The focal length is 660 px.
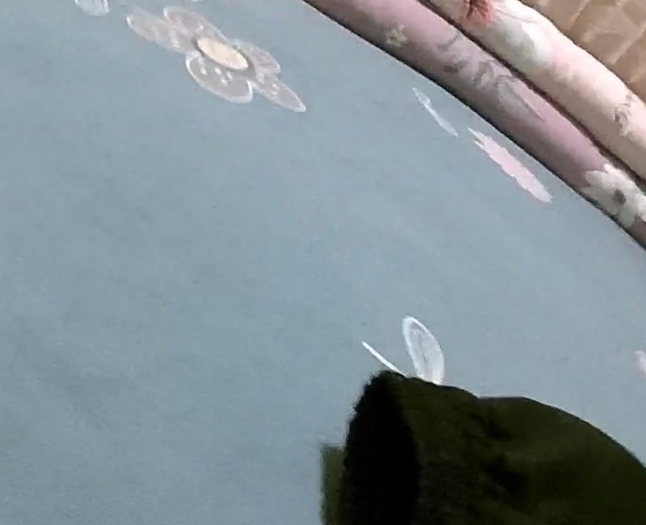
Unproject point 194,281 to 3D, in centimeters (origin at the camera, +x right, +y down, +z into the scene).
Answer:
(-5.8, 0.7, 29.6)

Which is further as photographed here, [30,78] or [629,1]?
[629,1]

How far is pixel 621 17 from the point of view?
2.212 meters

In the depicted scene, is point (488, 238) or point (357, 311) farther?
point (488, 238)

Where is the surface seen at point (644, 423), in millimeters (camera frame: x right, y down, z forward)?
(266, 125, 487)

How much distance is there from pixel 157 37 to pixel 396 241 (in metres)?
0.266

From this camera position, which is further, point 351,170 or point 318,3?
point 318,3

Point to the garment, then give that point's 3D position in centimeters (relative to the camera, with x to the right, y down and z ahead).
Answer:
(485,519), at (5.4, 8.5, 20.3)

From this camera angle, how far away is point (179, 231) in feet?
1.052

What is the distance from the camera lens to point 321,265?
0.373 meters

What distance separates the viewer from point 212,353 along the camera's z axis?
266 mm

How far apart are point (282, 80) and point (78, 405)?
45.1 cm

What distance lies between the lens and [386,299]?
1.266ft

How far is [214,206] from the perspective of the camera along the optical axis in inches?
14.02

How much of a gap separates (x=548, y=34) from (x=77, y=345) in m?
1.059

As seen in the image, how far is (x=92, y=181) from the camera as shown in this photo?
0.312m

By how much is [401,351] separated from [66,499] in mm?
210

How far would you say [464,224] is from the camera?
576 millimetres
